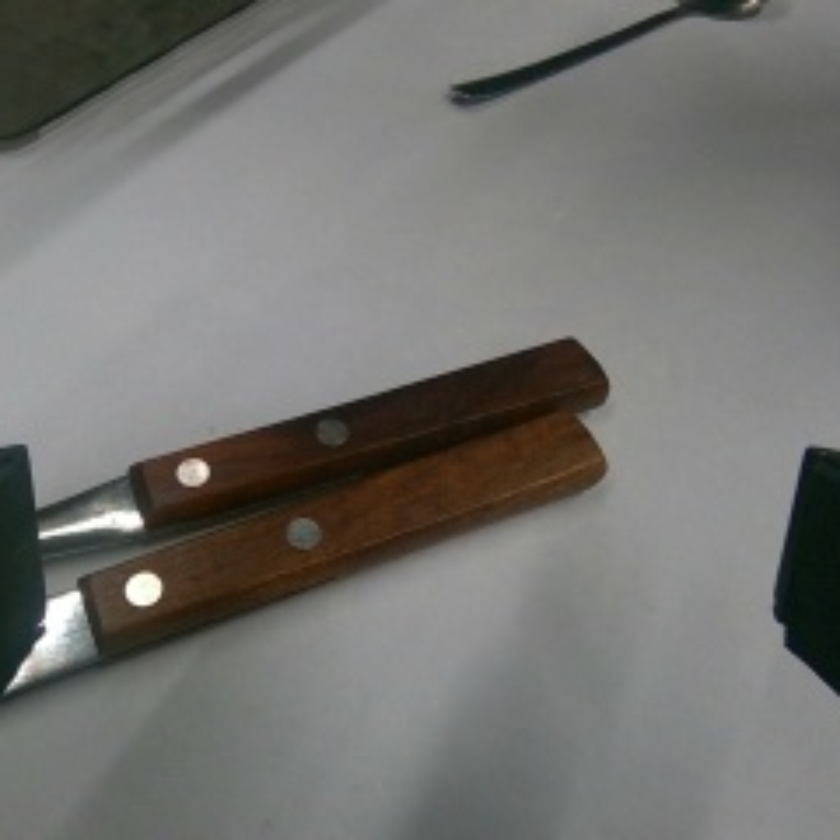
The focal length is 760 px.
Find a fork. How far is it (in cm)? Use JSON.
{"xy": [232, 474], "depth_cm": 13.7}
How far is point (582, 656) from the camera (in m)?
0.135
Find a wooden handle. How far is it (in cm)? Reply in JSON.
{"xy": [306, 544], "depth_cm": 13.0}
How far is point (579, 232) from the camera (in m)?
0.206
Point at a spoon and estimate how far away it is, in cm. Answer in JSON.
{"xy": [484, 89], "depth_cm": 24.0}
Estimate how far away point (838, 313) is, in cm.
19.8
